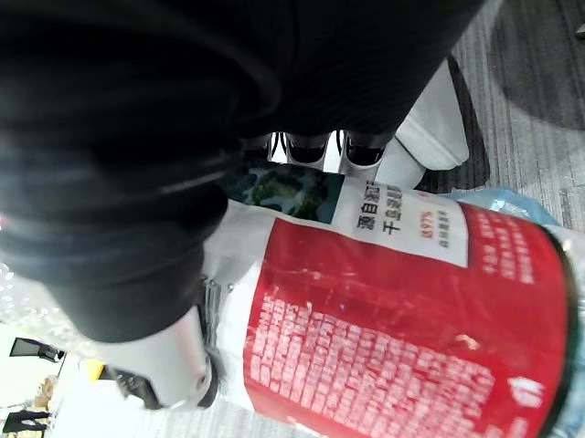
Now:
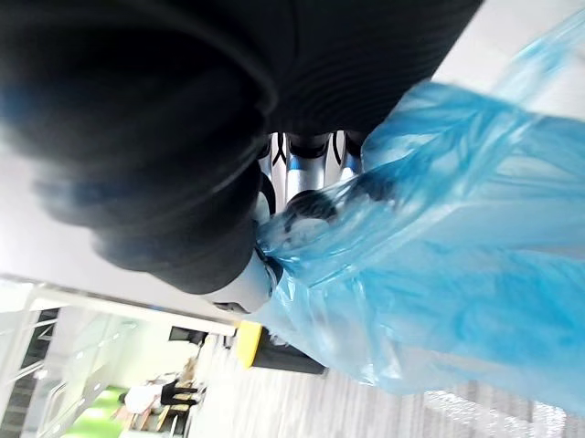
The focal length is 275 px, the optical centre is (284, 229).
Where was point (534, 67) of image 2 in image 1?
hidden
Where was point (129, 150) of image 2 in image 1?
on the gripper
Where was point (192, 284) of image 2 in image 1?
on the gripper
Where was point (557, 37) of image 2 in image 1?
hidden
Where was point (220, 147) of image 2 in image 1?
on the gripper
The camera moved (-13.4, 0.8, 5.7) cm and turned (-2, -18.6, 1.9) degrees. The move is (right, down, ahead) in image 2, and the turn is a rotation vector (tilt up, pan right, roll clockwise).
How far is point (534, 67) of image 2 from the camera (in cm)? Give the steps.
Match in image 1: hidden, so can't triangulate
Depth ≈ 26.1 cm
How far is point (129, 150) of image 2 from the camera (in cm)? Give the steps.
Match in image 1: it moves with the camera, so can't triangulate
Depth ≈ 4.2 cm
